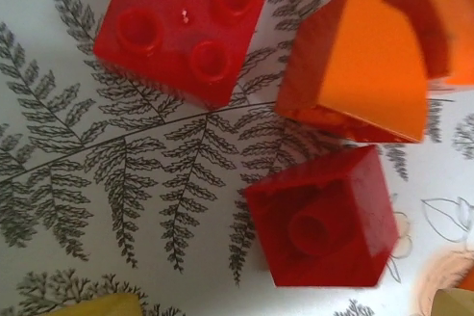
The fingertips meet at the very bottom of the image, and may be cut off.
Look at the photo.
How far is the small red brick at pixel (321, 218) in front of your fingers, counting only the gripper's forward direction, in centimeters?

1.5

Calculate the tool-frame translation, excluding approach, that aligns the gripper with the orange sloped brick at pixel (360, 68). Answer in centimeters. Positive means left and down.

-1.7, -5.5

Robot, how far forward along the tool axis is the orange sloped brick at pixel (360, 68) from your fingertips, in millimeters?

20

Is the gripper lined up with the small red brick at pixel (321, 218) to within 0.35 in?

No.

